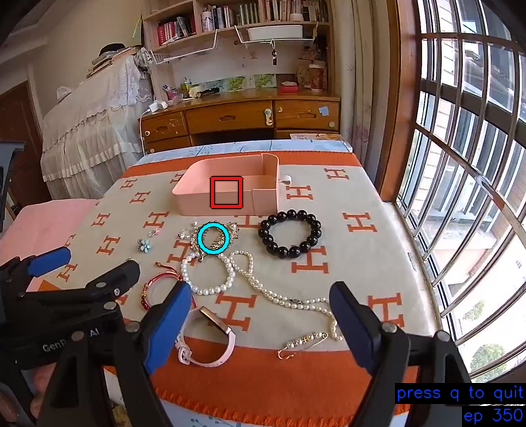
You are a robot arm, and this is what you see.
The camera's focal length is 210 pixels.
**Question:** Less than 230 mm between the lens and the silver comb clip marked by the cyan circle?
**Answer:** no

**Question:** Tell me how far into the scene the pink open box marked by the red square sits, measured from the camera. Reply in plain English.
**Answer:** In camera coordinates, the pink open box marked by the red square has a depth of 312 mm.

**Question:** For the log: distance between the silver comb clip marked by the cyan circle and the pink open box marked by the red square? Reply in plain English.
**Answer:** The pink open box marked by the red square lies at a distance from the silver comb clip marked by the cyan circle of about 72 mm.

